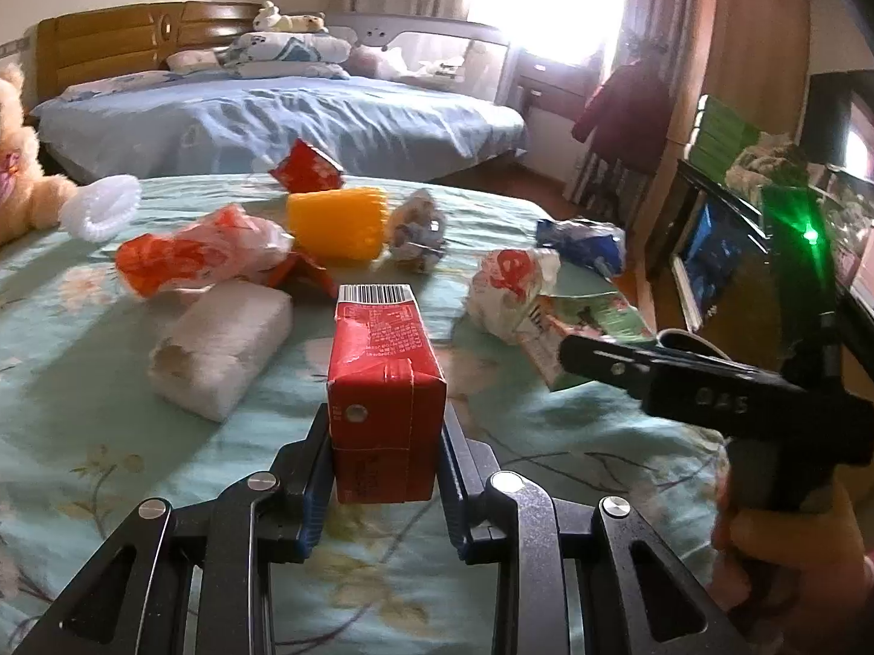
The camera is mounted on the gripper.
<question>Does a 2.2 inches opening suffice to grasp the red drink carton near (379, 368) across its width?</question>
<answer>Yes.</answer>
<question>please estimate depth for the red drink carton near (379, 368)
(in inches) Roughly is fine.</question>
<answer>4 inches.</answer>
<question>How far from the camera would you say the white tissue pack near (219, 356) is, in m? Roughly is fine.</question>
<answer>0.16 metres.</answer>
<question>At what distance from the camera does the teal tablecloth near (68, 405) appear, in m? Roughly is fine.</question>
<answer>0.15 metres.</answer>
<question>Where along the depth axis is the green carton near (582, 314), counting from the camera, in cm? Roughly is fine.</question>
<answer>19 centimetres.</answer>
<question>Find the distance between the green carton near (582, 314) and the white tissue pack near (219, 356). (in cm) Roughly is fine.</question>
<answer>20 centimetres.</answer>
